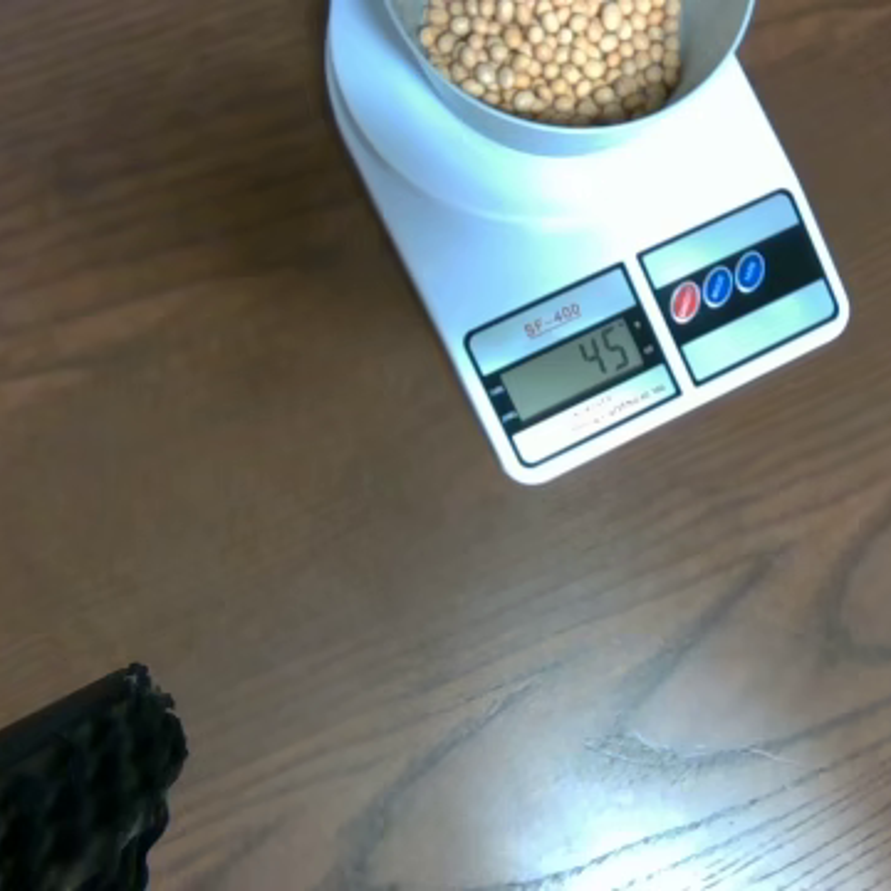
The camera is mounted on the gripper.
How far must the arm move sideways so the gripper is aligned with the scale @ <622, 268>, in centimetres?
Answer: 2.7 centimetres right, roughly.
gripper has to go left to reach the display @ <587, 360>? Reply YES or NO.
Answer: NO.
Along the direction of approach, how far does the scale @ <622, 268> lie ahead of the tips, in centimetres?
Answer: About 23.1 centimetres along the axis.
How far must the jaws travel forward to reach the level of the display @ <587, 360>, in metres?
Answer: 0.215 metres forward.
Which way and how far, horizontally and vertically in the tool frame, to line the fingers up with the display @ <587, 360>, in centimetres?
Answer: Go 1.4 centimetres right and 3.2 centimetres down.
